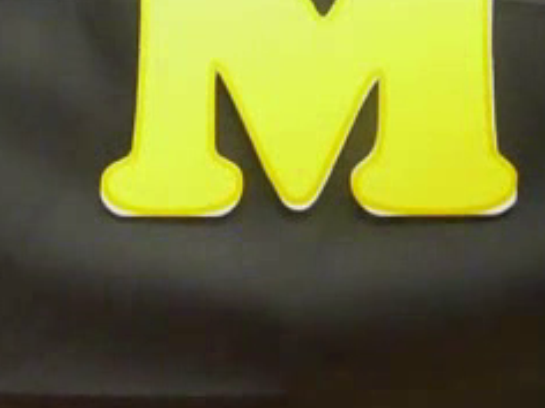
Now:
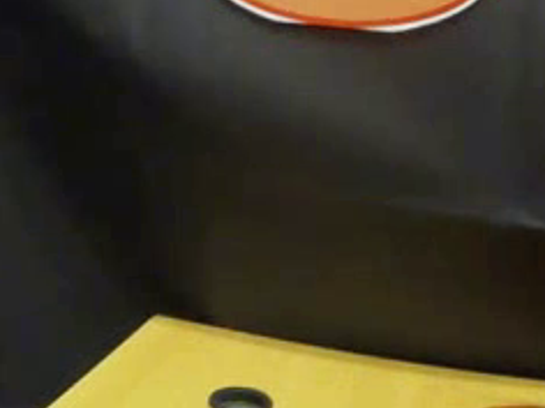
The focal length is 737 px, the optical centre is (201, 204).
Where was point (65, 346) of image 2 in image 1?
out of view
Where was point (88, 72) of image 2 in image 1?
out of view
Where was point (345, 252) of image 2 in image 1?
out of view
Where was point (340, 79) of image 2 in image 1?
out of view
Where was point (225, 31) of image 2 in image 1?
out of view
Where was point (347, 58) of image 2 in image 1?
out of view
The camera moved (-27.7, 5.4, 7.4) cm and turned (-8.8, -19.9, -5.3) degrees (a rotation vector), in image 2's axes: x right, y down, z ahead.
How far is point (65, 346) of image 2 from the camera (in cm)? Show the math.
In image 1: out of view, so can't triangulate
Depth ≈ 75.4 cm
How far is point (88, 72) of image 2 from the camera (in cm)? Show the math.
In image 1: out of view, so can't triangulate
Depth ≈ 65.0 cm
